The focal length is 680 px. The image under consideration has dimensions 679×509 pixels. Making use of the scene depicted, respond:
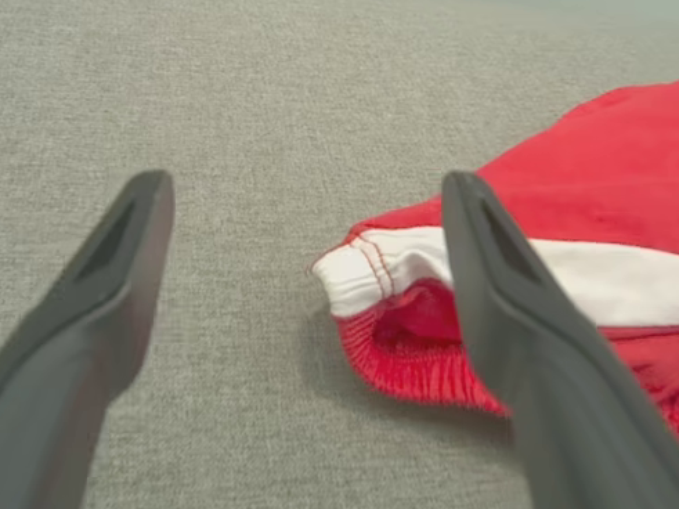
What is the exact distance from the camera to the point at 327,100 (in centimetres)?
30.4

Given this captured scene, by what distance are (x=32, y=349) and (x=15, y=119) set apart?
0.211 m

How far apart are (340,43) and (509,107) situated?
94mm

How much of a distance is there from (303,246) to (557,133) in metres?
0.130

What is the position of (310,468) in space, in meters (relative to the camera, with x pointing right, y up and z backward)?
(-0.008, -0.056, -0.189)

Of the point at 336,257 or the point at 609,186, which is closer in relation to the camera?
the point at 336,257

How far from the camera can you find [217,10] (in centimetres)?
35.9

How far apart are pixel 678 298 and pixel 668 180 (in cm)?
6.6

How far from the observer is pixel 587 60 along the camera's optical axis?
402mm

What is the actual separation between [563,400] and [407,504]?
12.5 cm

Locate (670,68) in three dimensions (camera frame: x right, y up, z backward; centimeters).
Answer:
(20.5, 11.5, -41.9)

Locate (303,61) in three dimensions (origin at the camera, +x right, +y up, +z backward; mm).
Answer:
(-17, 97, -328)

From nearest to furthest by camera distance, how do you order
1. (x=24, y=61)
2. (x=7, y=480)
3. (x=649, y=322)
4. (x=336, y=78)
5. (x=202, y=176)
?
(x=7, y=480), (x=649, y=322), (x=202, y=176), (x=24, y=61), (x=336, y=78)

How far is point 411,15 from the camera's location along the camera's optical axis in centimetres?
41.2

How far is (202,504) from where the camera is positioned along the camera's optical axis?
0.579 ft

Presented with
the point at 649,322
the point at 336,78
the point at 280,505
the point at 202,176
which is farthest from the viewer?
the point at 336,78

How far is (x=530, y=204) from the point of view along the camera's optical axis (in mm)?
243

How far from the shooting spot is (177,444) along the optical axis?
0.183 metres

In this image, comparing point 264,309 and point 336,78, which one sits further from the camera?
point 336,78

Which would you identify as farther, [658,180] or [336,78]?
[336,78]

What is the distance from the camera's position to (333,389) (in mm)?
205

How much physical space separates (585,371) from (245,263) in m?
0.161

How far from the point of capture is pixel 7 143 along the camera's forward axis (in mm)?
240
